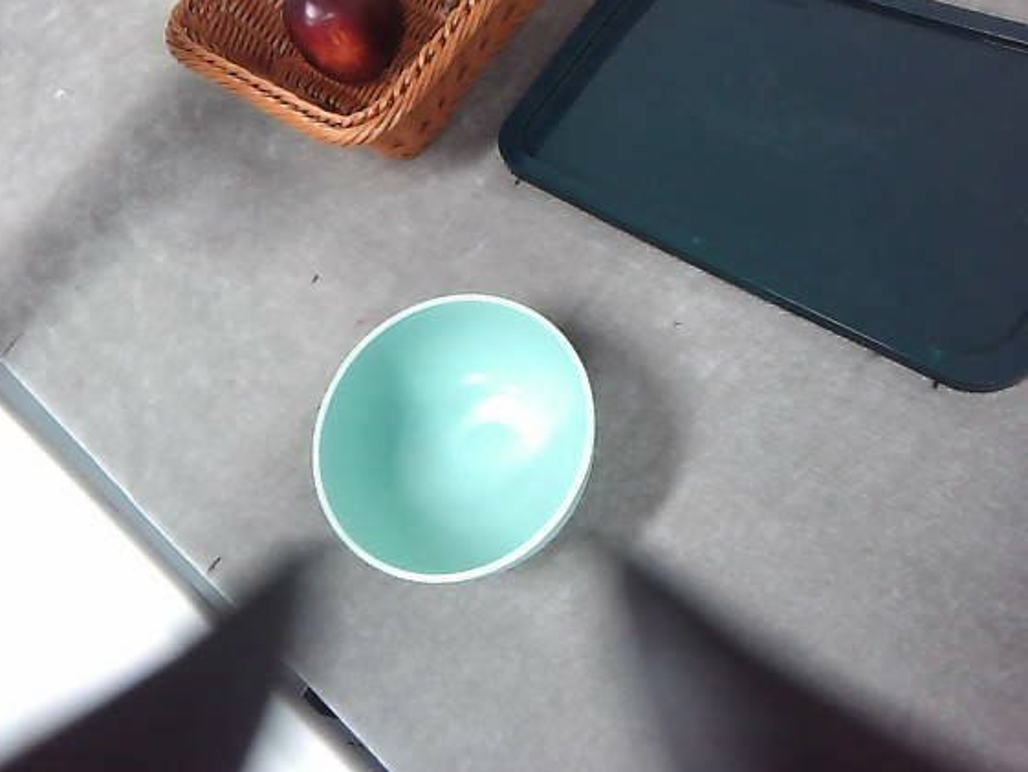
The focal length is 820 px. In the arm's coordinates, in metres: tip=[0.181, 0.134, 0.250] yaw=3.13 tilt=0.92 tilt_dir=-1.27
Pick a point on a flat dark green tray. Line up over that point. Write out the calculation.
Flat dark green tray: pixel (790, 129)
Going straight down, the gripper lands at: (682, 708)
Gap right in the image ≈ 0.081 m
Gap up in the image ≈ 0.245 m
Image right, in the arm's axes = (cos(yaw), sin(yaw)) = (cos(3.13), sin(3.13)) = (-1.000, 0.012)
Image up, in the arm's axes = (-sin(yaw), cos(yaw)) = (-0.012, -1.000)
Move = gap right · image right + gap up · image up = 0.081 · (-1.000, 0.012) + 0.245 · (-0.012, -1.000) = (-0.084, -0.244) m
Target = tip + move = (0.181, 0.134) + (-0.084, -0.244) = (0.097, -0.110) m
Distance to move = √((-0.084)² + (-0.244)²) = 0.258 m
Already lined up (within 0.02 m)? 0.258 ≥ 0.02, so no
